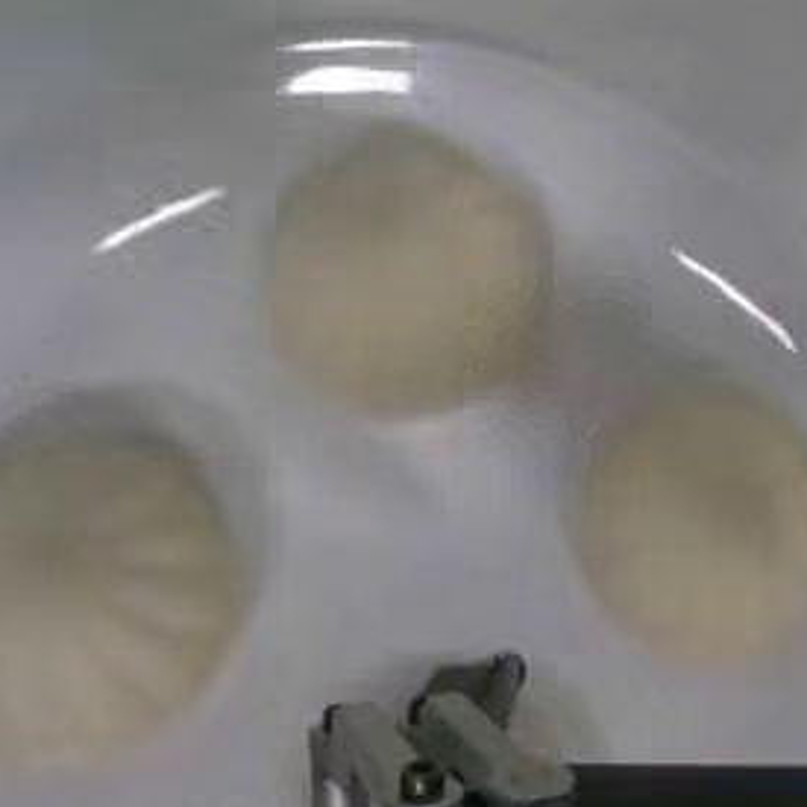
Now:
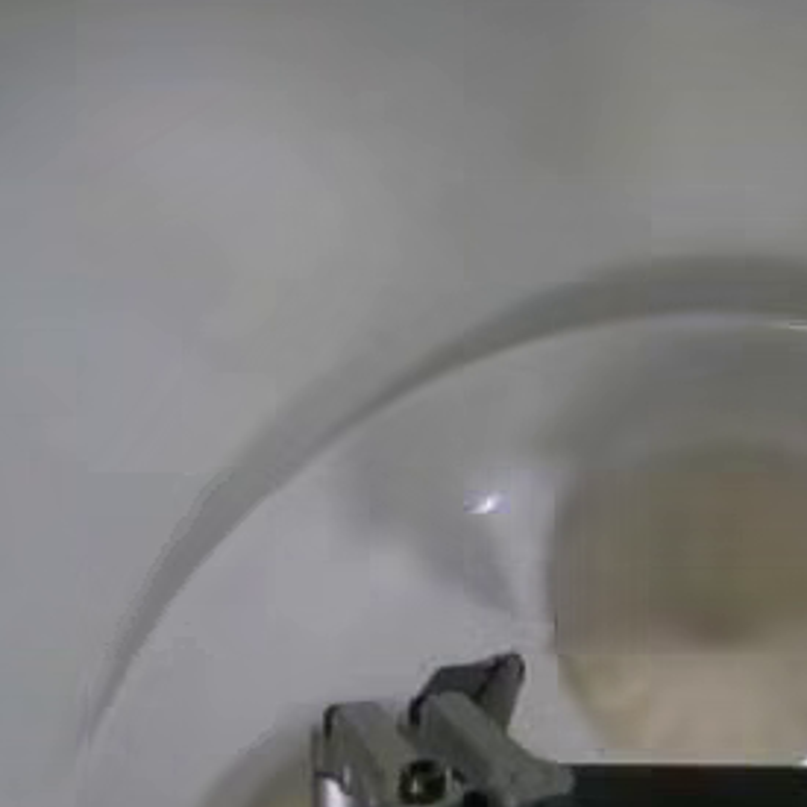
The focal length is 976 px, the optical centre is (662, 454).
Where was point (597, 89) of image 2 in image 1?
out of view
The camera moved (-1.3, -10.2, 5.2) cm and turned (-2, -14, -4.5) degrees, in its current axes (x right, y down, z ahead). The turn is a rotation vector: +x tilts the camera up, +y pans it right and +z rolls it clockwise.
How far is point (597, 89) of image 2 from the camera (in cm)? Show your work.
Match in image 1: out of view, so can't triangulate
Estimated depth ≈ 27.4 cm
